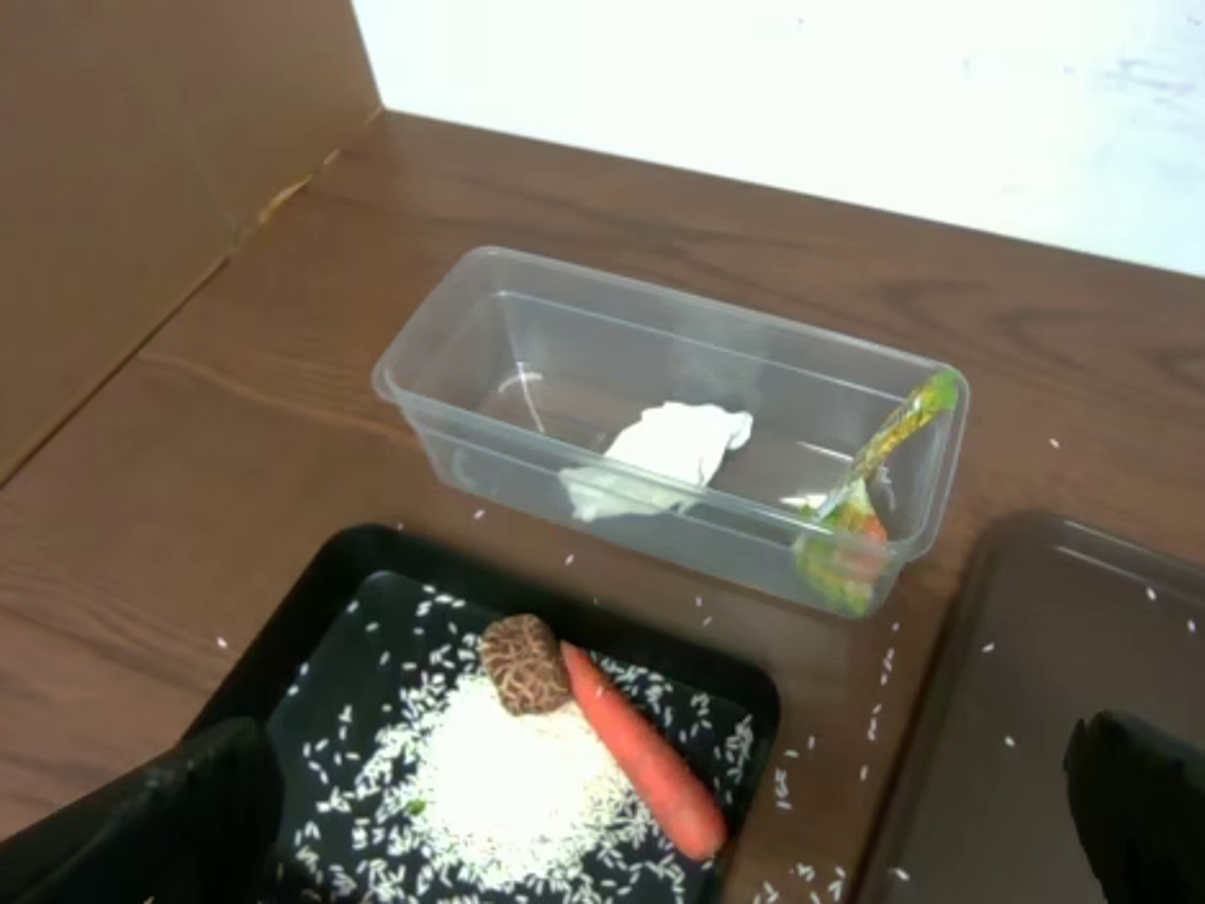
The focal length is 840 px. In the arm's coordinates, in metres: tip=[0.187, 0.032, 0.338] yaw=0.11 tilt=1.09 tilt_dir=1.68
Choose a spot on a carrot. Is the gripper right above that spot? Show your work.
Carrot: at (664, 782)
Spot straight below the gripper: below the image
Gap right in the image ≈ -0.002 m
Gap up in the image ≈ 0.085 m
Image right, in the arm's axes = (cos(yaw), sin(yaw)) = (cos(0.11), sin(0.11)) = (0.994, 0.110)
Image up, in the arm's axes = (-sin(yaw), cos(yaw)) = (-0.110, 0.994)
Move = gap right · image right + gap up · image up = -0.002 · (0.994, 0.110) + 0.085 · (-0.110, 0.994) = (-0.011, 0.084) m
Goal = tip + move = (0.187, 0.032) + (-0.011, 0.084) = (0.176, 0.116) m
Distance to move = √((-0.011)² + 0.084²) = 0.085 m
Lined up (within 0.02 m)? 0.085 ≥ 0.02, so no
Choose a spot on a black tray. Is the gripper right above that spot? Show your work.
Black tray: at (345, 620)
Spot straight below the gripper: below the image
Gap right in the image ≈ -0.186 m
Gap up in the image ≈ 0.181 m
Image right, in the arm's axes = (cos(yaw), sin(yaw)) = (cos(0.11), sin(0.11)) = (0.994, 0.110)
Image up, in the arm's axes = (-sin(yaw), cos(yaw)) = (-0.110, 0.994)
Move = gap right · image right + gap up · image up = -0.186 · (0.994, 0.110) + 0.181 · (-0.110, 0.994) = (-0.205, 0.159) m
Goal = tip + move = (0.187, 0.032) + (-0.205, 0.159) = (-0.018, 0.191) m
Distance to move = √((-0.205)² + 0.159²) = 0.259 m
Lined up (within 0.02 m)? 0.259 ≥ 0.02, so no
